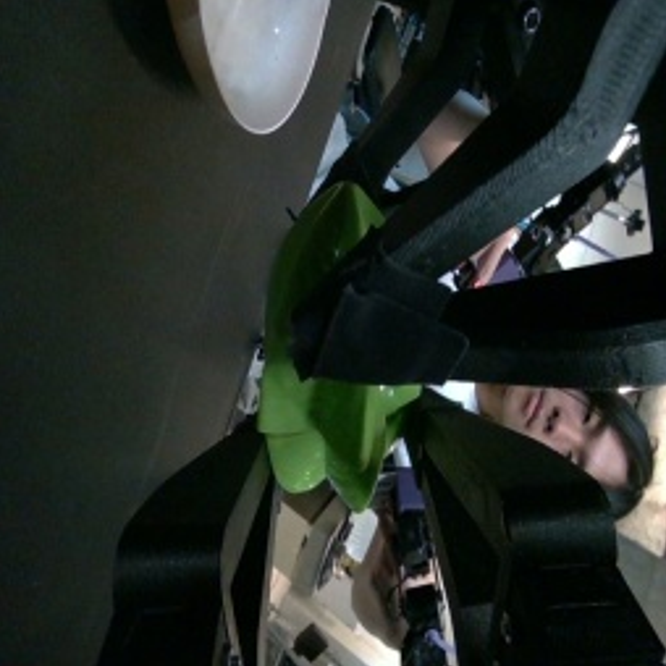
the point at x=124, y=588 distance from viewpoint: 3 inches
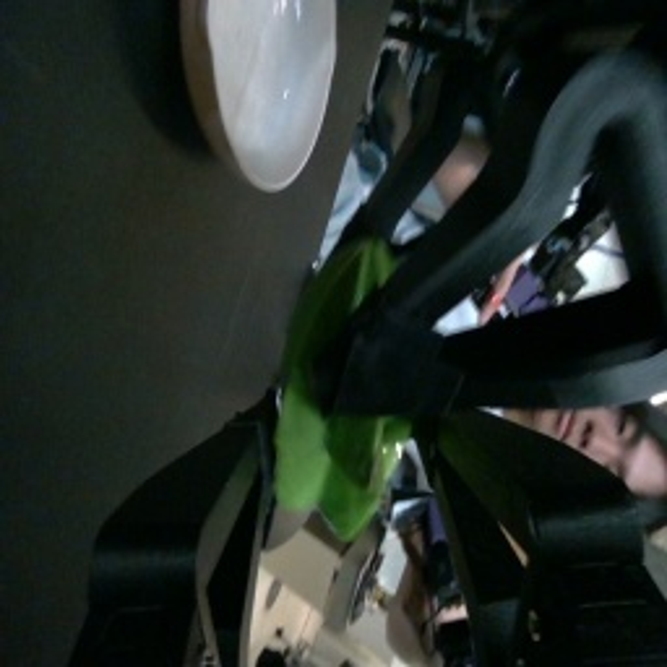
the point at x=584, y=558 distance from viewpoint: 3 inches
